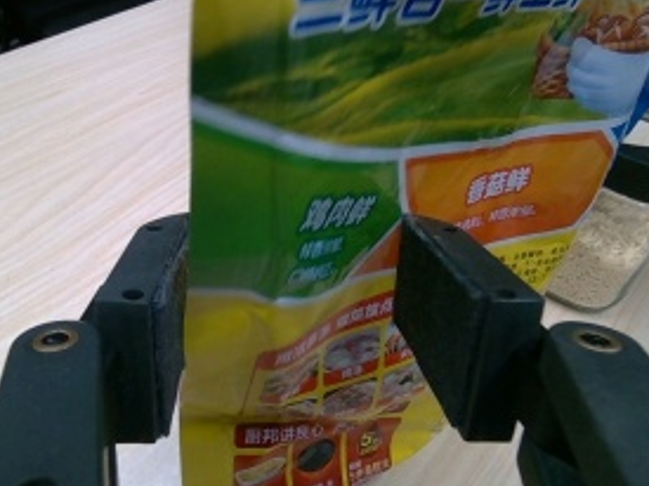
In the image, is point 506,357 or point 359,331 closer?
point 506,357

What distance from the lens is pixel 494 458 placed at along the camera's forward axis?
19.8 cm

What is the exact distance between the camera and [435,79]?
100 mm

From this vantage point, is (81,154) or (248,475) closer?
(248,475)

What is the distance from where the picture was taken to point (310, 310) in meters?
0.107

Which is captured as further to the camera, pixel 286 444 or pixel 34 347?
pixel 286 444

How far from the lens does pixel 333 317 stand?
10.0 centimetres

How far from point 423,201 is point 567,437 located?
4.9 cm

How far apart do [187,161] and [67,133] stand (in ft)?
0.329

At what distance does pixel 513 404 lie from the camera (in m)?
0.083

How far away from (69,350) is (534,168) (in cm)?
11.0

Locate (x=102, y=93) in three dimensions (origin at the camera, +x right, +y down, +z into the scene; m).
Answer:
(-0.178, -0.120, 0.395)

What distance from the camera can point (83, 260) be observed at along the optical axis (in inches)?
10.26

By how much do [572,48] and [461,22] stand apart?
0.107 ft

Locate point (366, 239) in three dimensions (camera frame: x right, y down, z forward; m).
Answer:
(0.007, -0.001, 0.095)

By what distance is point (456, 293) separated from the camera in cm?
8.3

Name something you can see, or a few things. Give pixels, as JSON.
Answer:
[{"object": "glass jar", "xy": [640, 211]}]

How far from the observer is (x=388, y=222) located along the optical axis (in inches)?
3.83
